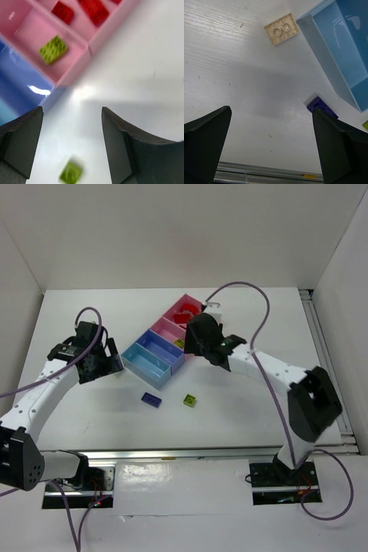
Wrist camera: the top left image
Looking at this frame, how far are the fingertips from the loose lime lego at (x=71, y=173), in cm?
17.2 cm

